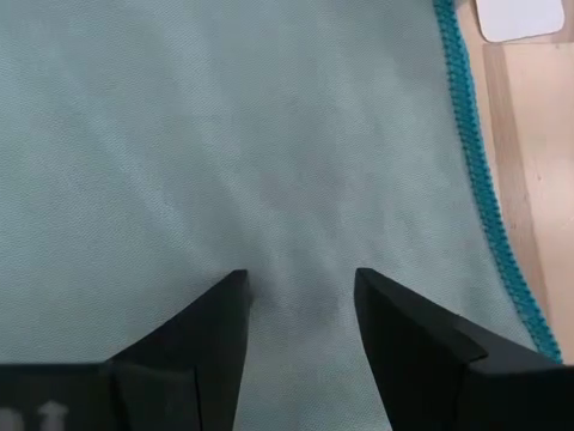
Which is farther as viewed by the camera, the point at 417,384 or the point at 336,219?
the point at 336,219

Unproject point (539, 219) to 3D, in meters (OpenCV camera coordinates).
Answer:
(0.085, 0.001, 0.135)

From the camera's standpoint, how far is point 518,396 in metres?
0.05

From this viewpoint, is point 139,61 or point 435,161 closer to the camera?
point 139,61

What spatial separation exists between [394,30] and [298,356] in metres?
0.10

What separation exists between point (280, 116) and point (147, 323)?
0.07 metres

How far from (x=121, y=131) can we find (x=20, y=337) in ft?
0.20

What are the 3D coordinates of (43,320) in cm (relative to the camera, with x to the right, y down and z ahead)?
(-6.3, 2.7, 9.6)

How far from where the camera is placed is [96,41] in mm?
101

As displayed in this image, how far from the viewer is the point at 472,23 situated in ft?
0.43

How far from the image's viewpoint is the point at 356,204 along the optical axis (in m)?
0.12

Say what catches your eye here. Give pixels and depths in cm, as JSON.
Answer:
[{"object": "cloth", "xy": [294, 287], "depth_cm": 11.2}]

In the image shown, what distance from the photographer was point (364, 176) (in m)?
0.12

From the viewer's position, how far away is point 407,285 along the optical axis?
0.12 metres

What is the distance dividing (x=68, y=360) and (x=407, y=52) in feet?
0.44

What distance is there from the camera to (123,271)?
0.332ft

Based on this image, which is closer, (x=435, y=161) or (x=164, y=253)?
(x=164, y=253)

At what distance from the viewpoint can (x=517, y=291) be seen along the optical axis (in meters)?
0.13
